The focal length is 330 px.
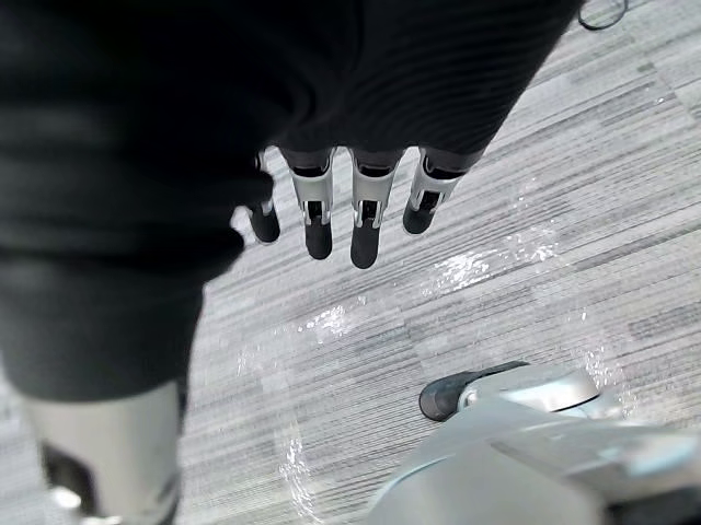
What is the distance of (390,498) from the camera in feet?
0.40

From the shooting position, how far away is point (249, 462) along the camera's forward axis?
631mm

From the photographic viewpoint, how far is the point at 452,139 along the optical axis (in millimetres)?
76

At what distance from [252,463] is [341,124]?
70.2cm

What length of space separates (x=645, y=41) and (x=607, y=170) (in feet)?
0.83

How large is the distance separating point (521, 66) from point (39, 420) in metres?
0.10

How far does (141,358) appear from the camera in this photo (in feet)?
0.19

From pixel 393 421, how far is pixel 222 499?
1.212ft

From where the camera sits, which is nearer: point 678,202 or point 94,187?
point 94,187

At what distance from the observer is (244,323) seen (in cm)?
67.9

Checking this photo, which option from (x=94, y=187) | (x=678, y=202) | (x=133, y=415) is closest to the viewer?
(x=94, y=187)

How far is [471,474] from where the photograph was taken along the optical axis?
0.490 feet

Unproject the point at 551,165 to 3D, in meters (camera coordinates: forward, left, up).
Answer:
(0.572, -0.366, 0.190)

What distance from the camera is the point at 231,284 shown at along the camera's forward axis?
703 millimetres

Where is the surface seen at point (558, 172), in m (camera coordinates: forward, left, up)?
(0.567, -0.374, 0.177)

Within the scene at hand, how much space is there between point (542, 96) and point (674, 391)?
521mm

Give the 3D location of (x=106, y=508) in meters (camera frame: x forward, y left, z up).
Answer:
(0.067, 0.047, -0.048)

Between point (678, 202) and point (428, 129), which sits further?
point (678, 202)

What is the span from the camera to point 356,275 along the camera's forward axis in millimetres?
627

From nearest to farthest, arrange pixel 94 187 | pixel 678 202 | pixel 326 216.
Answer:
pixel 94 187 < pixel 326 216 < pixel 678 202

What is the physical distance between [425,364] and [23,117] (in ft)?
1.92

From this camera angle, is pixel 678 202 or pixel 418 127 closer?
pixel 418 127

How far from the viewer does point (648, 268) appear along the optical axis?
0.50m
